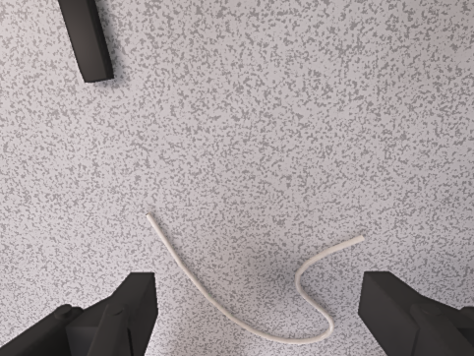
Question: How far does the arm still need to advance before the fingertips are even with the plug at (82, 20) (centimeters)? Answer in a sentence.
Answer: The gripper's remaining advance to be level with the plug at (82, 20) is 4.7 centimeters.

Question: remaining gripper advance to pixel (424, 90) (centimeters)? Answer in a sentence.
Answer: Along the tool axis, pixel (424, 90) sits beyond the tool tip by 5.4 centimeters.

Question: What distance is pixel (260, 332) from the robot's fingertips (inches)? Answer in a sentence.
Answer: The gap from the gripper tips to pixel (260, 332) is around 4.0 inches.

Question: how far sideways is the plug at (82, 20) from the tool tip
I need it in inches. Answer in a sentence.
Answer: The side-to-side move that centers the gripper on the plug at (82, 20) is 3.0 inches left.

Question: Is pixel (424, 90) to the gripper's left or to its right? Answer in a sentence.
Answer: Relative to my fingers, pixel (424, 90) is on my right.

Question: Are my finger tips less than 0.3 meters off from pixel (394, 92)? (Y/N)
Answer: Y

